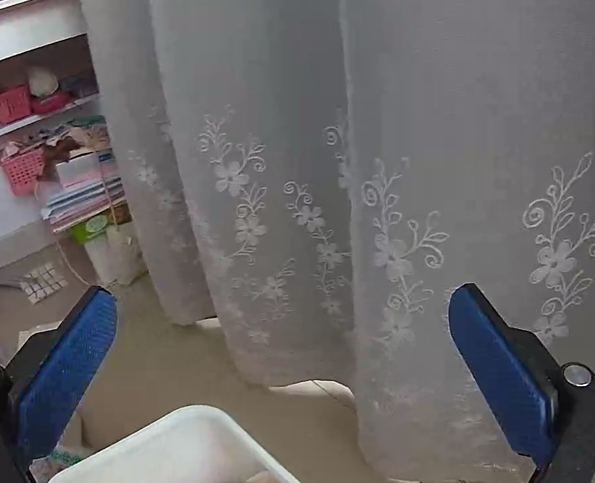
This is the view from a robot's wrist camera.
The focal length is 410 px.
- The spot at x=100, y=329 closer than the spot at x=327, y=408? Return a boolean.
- true
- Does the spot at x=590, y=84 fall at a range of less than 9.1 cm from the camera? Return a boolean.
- false
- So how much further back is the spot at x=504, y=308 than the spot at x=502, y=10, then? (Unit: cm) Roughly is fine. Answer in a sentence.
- How much farther the spot at x=504, y=308 is than the spot at x=502, y=10 from the camera: 11 cm.
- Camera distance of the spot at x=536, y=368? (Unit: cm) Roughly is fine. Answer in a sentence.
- Relative to the camera, the spot at x=536, y=368 sits at a depth of 7 cm.
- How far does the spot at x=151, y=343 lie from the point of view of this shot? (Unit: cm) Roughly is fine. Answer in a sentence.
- Seen from the camera, the spot at x=151, y=343 lies at a depth of 83 cm.
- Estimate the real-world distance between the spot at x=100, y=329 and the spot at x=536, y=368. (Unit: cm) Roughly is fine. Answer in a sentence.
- The vector from the spot at x=100, y=329 to the spot at x=536, y=368 has a length of 10 cm.
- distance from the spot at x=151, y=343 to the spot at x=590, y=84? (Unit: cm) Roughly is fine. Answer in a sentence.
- The vector from the spot at x=151, y=343 to the spot at x=590, y=84 has a length of 87 cm.
